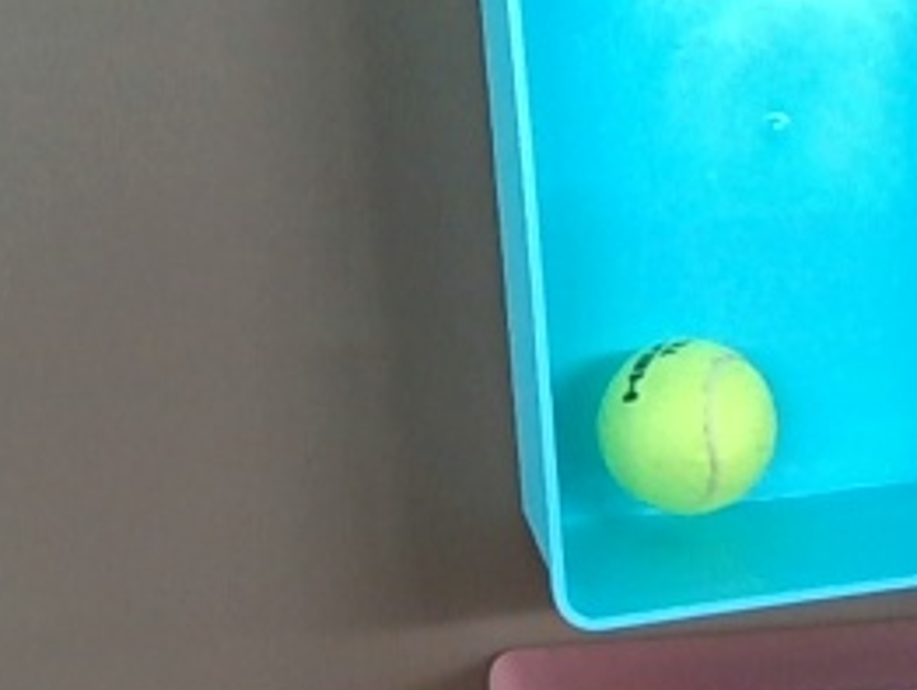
[request] Camera-to-tennis ball range in cm? Tell me briefly.
[reply] 48.9 cm from the camera.
[request] Width across the tennis ball, please. I need it in cm. Tell me briefly.
[reply] Somewhere near 6.3 cm.
